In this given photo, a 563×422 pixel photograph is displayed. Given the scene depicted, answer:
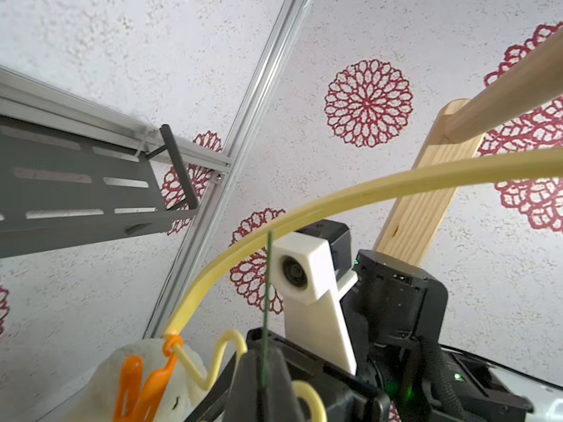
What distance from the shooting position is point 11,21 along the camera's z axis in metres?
0.230

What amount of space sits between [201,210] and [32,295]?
338mm

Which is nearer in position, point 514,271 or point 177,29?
point 177,29

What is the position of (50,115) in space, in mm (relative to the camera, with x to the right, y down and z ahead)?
(-194, -76, 258)

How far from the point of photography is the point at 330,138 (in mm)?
663

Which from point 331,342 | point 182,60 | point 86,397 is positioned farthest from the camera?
point 182,60

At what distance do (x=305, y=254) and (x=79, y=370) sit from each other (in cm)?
55.0

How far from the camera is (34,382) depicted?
1.477 ft

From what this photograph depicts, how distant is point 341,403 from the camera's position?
0.182m

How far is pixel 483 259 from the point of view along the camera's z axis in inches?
24.36

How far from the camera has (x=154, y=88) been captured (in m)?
0.403

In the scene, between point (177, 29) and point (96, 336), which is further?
point (96, 336)

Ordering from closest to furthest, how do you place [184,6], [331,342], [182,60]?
[331,342]
[184,6]
[182,60]

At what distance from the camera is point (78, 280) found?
44.2 centimetres

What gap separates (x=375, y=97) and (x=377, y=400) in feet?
1.874

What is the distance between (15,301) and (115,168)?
18.8cm

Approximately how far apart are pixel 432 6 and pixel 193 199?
1.950ft

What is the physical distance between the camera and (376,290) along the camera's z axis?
0.255 metres

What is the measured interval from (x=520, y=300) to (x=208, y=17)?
0.692 meters

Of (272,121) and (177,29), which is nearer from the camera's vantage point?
(177,29)

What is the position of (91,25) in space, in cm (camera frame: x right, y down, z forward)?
(-18.1, -16.6, 28.8)

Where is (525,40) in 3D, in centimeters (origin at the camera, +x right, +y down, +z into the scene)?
(45.1, -29.9, 59.5)

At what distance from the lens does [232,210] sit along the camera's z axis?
706mm
